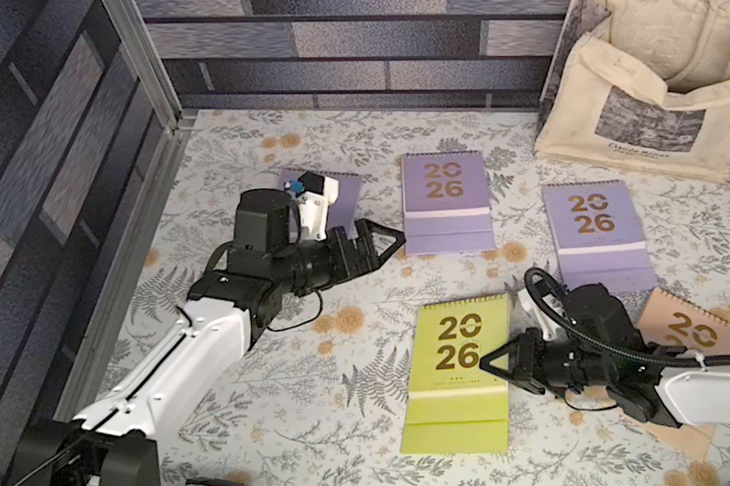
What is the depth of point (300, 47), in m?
1.159
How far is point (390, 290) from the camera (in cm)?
98.4
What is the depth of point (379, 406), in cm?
86.9
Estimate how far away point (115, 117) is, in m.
1.082
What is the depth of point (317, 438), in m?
0.844
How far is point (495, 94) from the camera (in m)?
1.250
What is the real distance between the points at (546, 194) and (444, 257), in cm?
22.2
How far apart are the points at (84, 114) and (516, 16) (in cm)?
74.2
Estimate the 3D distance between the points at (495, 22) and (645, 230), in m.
0.457
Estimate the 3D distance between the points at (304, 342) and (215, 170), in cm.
39.6
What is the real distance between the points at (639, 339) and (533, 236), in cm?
35.6
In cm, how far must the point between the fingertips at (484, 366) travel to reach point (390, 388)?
14.3
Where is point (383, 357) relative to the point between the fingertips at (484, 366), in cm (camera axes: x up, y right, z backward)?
-0.6, -14.5, -6.1
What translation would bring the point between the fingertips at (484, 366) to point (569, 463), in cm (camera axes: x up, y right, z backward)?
-11.9, 11.1, 3.1
